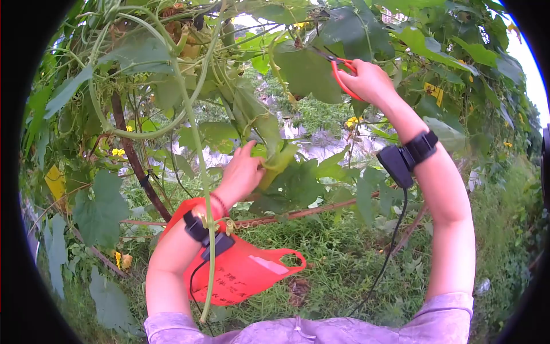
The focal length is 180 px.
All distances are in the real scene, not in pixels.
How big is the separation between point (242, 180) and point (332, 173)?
37.5cm

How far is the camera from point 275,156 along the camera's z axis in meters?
0.381

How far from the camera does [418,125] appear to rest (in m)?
0.188

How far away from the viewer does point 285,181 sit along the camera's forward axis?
1.809 feet

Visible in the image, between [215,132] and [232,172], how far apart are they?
311 mm

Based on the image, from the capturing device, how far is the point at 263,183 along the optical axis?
1.337 ft

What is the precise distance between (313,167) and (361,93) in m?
0.310

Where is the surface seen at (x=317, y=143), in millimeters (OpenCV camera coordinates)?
(492, -396, 2813)

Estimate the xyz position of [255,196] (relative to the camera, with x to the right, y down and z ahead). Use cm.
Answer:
(-9.3, 8.2, 50.7)

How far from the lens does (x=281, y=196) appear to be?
1.812 ft

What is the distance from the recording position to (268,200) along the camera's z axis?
1.618 feet

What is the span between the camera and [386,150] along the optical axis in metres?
0.226

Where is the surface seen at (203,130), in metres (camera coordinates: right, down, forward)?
(-0.281, -0.125, 0.534)

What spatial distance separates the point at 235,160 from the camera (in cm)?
34.5

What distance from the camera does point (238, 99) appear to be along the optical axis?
395 millimetres

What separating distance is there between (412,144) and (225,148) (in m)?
0.638
